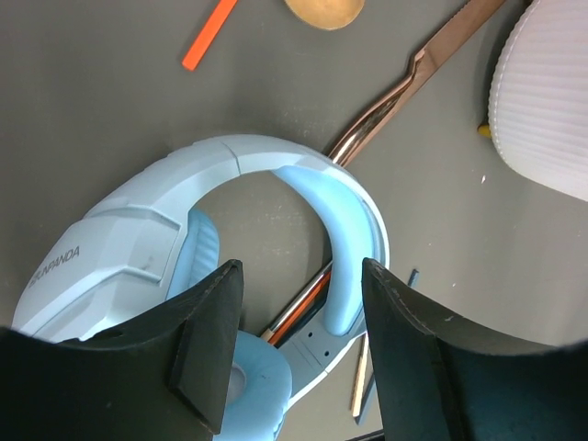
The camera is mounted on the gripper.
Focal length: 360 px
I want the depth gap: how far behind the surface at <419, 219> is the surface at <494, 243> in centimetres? Around 4.9 cm.
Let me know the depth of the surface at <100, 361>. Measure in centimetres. Around 4.7 cm.
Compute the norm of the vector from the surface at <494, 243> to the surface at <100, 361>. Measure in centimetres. Around 36.4 cm.
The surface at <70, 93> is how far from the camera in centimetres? Around 17.1 cm.
